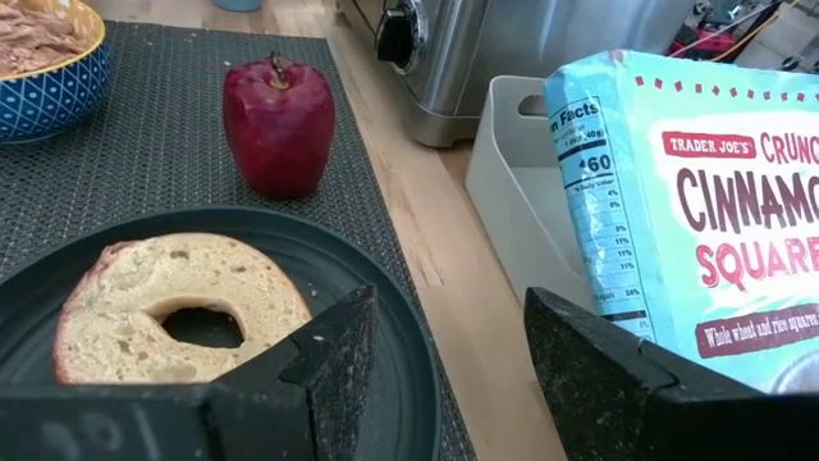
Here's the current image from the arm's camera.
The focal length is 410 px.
- To keep a napkin apart from the bagel, which side of the photo, left or right, should it be placed on?
- right
- If this photo were flipped top-to-bottom, on which side would the bagel appear, left or right?
- left
- Which of the bagel or the red apple survives longer if the picture is cropped downward from its top?
- the bagel
